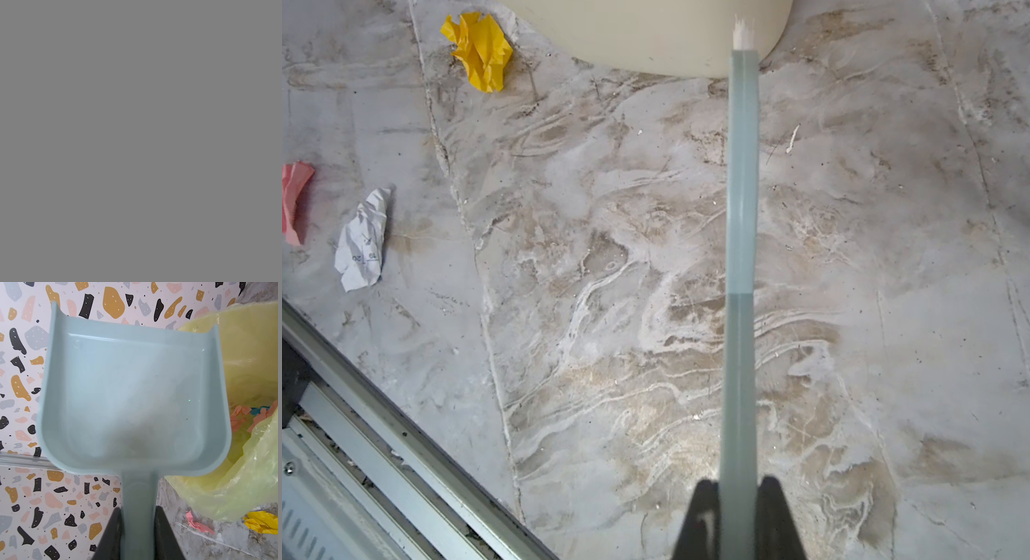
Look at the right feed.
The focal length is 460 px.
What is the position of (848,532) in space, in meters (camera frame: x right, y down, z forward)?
(0.113, 0.137, 0.261)

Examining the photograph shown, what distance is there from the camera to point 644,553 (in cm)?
31.4

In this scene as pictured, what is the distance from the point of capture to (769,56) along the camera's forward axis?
29.2cm

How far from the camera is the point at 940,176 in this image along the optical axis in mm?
245

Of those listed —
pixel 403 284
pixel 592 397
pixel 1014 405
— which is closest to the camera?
pixel 1014 405

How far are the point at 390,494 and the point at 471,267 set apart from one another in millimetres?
172

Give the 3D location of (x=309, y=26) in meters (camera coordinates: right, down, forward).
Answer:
(-0.320, -0.228, 0.481)

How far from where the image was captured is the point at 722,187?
30.2 centimetres

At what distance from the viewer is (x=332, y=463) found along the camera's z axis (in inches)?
16.97

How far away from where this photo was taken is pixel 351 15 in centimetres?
45.9

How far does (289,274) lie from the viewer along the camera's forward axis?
0.470 metres

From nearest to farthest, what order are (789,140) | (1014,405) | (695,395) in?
(1014,405)
(789,140)
(695,395)

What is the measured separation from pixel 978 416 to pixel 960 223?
4.05 inches

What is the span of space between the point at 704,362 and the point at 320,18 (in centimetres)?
47.5

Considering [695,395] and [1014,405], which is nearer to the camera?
[1014,405]

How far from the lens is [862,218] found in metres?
0.263

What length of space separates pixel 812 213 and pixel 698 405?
138 millimetres

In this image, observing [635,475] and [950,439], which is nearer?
[950,439]

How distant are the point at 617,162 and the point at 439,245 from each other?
0.536 feet

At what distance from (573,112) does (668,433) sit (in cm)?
22.8

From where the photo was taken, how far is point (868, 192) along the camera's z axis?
0.859 ft

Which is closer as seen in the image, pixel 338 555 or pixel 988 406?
pixel 988 406

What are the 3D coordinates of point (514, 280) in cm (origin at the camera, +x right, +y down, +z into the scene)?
(-10.1, -0.1, 36.8)
